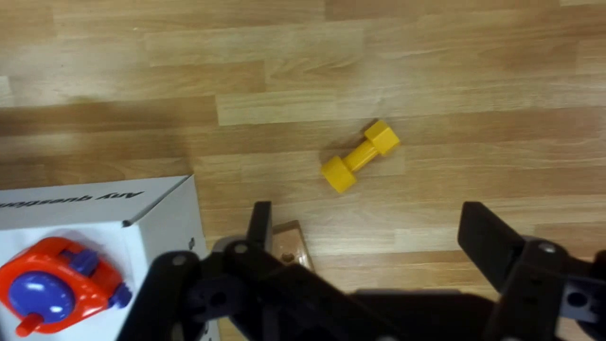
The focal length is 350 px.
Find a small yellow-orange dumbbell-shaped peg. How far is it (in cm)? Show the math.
Pixel: (362, 155)
Edge pixels: (329, 182), (392, 130)
Apparent size = sqrt((392 - 329)**2 + (182 - 130)**2) = 82 px
True size ~ 6.8 cm
Distance = focal length * true size / apparent size = 350 * 6.8 / 82 = 29.0 cm
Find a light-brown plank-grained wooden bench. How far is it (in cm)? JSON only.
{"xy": [449, 71], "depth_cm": 30.0}
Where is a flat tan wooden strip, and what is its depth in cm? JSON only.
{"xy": [288, 244], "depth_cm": 33.9}
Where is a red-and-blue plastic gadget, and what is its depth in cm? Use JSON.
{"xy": [85, 291], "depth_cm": 20.1}
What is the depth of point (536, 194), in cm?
33.1
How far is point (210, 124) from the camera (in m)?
0.32
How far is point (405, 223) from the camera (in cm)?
34.0
